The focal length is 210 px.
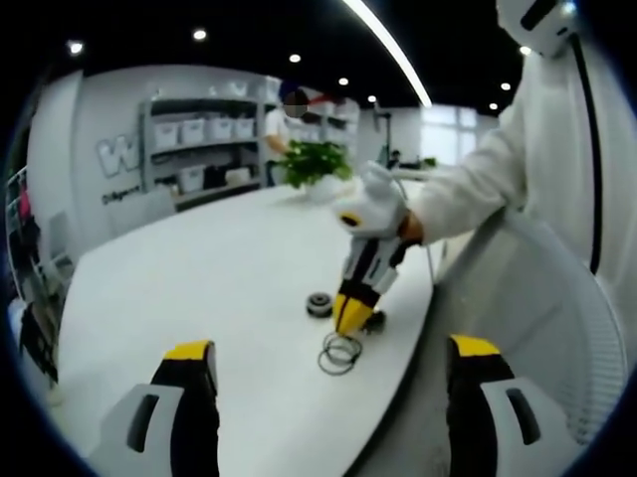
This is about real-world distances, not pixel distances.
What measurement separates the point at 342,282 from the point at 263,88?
9.536 ft

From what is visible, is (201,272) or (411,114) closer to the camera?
(201,272)

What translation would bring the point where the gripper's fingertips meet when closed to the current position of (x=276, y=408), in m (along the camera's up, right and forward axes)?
(-0.114, -0.056, 0.053)

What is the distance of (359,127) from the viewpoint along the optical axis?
4832 mm

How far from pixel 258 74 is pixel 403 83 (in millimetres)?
3302

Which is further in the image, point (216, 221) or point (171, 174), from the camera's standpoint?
point (171, 174)

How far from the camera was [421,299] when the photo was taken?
33.1cm

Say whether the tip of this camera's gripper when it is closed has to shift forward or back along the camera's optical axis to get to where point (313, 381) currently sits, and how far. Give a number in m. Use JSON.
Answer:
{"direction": "forward", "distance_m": 0.089}

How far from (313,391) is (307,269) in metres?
0.263

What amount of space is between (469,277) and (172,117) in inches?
119.98

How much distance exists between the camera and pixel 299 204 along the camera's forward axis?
96.3 cm

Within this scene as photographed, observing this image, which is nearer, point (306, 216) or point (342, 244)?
point (342, 244)

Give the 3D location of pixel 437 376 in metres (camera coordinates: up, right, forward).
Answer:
(-0.162, 0.137, 0.198)

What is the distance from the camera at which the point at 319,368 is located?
221 mm

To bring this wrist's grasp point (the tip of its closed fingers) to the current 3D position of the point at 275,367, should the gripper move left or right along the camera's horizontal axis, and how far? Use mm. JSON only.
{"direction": "left", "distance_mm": 65}

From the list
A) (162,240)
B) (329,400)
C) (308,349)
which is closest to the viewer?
(329,400)

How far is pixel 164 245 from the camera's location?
1.822 feet

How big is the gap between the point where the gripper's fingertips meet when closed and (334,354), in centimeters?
14.9

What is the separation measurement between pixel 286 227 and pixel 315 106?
3506mm

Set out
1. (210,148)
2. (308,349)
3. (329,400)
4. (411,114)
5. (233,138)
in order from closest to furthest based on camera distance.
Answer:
1. (329,400)
2. (308,349)
3. (233,138)
4. (210,148)
5. (411,114)

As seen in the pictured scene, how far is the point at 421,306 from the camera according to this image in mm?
315

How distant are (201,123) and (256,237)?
198.5cm

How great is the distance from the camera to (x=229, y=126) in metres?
1.926

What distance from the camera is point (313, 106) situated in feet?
10.600

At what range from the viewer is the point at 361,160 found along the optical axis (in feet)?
16.645

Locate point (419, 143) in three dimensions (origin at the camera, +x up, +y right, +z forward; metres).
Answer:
(2.457, 2.261, 4.374)

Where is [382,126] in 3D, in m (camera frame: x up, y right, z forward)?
(2.882, 1.374, 4.473)
